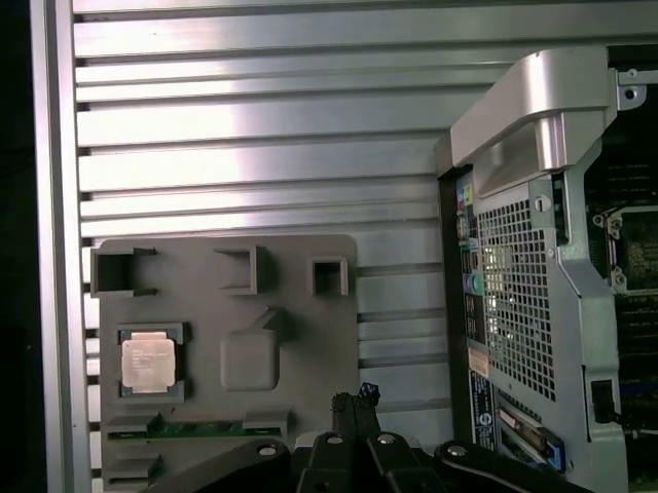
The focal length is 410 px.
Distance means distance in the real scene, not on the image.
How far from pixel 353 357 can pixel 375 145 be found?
186 millimetres

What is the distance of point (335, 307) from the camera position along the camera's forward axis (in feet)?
1.15

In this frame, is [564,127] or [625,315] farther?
[625,315]

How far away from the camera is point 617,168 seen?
1.122 ft

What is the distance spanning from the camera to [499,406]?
0.33m

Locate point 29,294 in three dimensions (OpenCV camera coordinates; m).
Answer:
(-0.864, 0.122, 1.167)

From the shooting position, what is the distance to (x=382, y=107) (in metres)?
0.36

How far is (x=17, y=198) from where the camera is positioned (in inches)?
46.26

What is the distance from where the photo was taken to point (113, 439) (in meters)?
0.32

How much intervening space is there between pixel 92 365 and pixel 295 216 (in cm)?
21.8

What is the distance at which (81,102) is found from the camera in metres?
0.36

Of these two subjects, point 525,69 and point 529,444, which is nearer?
point 525,69

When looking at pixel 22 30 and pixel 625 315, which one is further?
pixel 22 30

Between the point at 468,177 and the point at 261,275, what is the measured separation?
0.18 metres

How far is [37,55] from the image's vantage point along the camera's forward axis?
0.36 metres

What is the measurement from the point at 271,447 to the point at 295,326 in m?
0.24

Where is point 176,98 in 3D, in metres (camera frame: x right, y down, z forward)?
(-0.134, -0.136, 0.358)

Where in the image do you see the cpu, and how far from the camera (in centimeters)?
(147, 362), 32.8 centimeters
